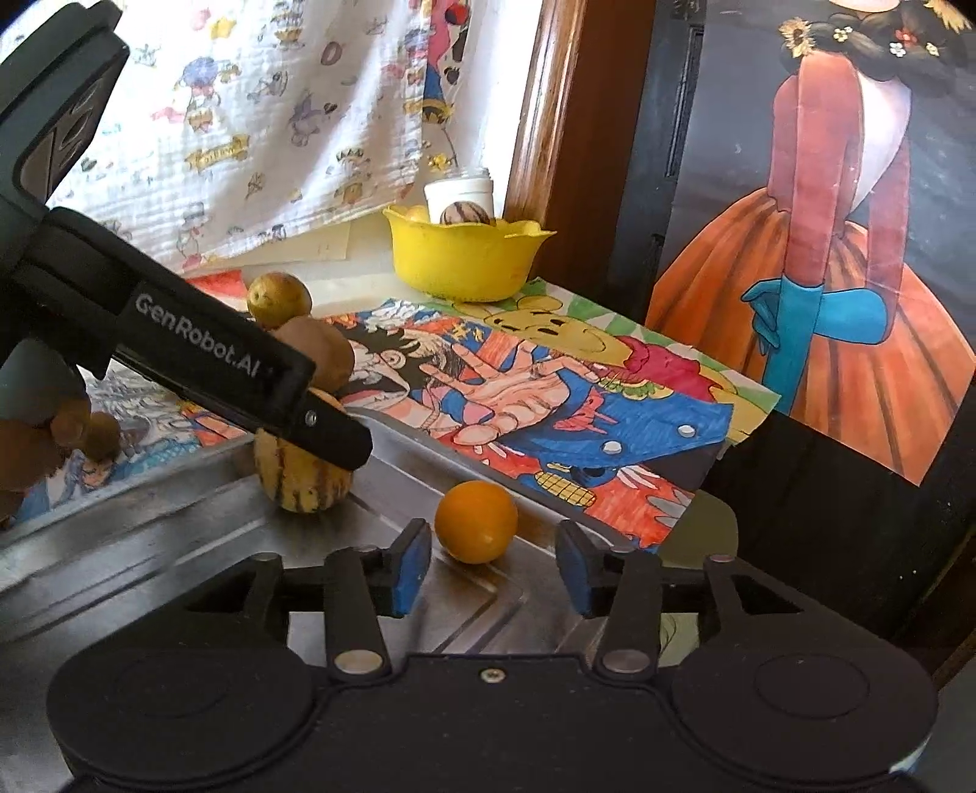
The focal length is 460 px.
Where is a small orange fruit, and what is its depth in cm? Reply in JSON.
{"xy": [477, 514], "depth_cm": 16.9}
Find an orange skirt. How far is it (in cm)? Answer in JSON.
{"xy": [824, 275], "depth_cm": 54.0}
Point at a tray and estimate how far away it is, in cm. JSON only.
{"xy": [153, 537], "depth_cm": 15.3}
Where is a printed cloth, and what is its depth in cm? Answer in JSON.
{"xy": [244, 122], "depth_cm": 34.1}
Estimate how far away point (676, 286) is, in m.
0.714
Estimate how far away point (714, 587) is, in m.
0.074
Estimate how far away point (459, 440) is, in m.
0.269
